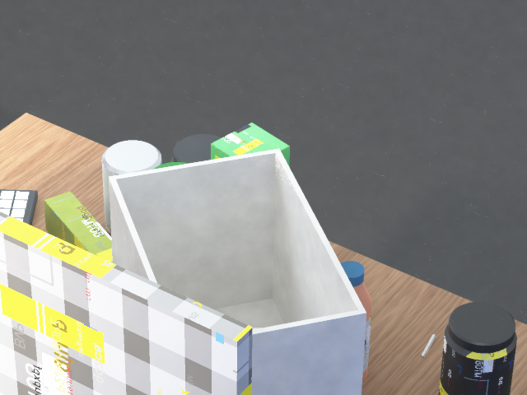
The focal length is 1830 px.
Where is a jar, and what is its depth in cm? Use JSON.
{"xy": [478, 350], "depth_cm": 196.9}
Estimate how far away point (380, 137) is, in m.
3.85
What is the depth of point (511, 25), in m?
4.22
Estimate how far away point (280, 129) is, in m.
3.87
